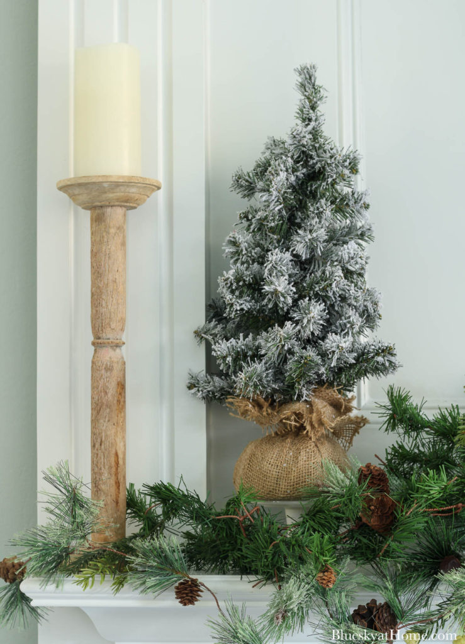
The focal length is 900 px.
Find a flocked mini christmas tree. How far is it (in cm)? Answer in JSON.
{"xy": [295, 287], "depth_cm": 108.8}
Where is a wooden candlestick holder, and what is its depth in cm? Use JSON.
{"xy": [108, 329], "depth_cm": 107.1}
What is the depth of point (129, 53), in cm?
107.0
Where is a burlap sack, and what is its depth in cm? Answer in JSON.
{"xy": [295, 441], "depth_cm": 107.5}
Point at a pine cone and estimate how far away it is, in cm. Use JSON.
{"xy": [379, 512], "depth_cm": 95.6}
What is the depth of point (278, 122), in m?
1.215
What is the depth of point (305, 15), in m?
1.217
